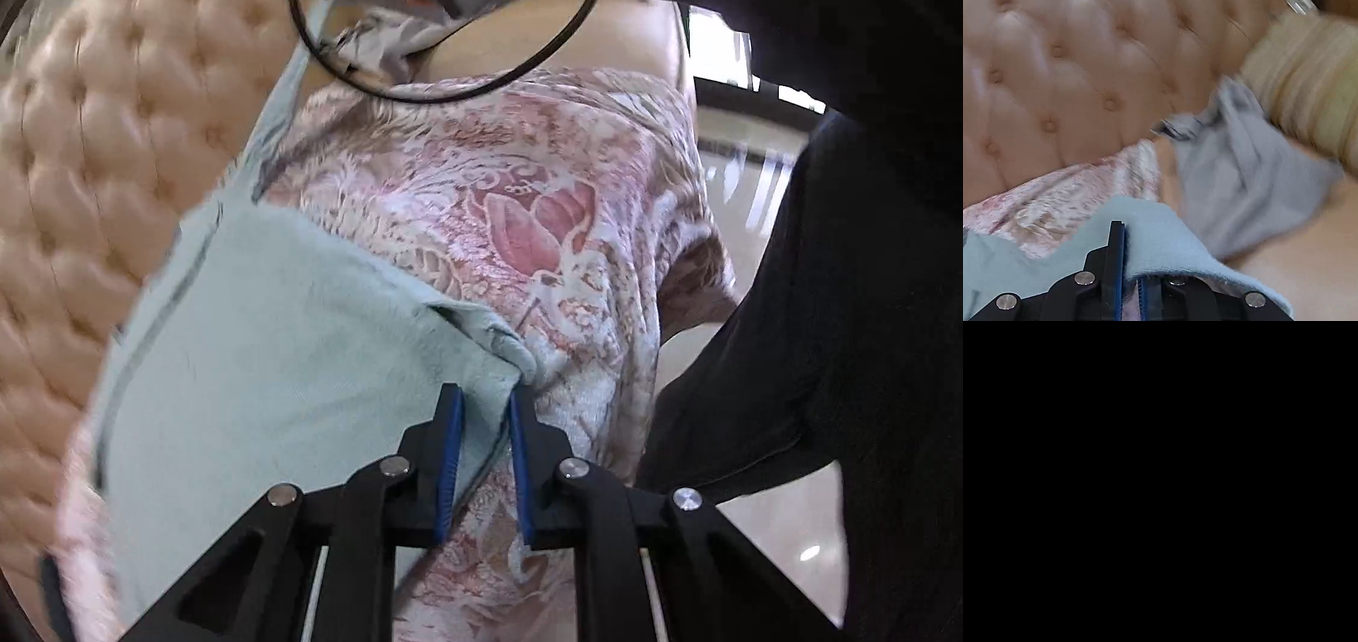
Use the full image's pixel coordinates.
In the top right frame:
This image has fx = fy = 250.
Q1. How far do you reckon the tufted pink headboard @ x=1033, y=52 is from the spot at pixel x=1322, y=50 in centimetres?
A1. about 47.9 cm

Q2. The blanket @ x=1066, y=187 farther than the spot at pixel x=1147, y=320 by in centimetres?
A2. about 33.1 cm

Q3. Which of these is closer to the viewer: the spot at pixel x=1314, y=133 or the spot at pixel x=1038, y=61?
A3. the spot at pixel x=1314, y=133

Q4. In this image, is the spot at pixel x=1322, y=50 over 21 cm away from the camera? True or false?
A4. true

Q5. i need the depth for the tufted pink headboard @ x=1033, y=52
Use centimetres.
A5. about 37.3 cm

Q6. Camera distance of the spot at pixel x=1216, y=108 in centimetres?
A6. about 34.8 cm

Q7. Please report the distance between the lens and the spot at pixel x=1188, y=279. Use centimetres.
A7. about 7.7 cm

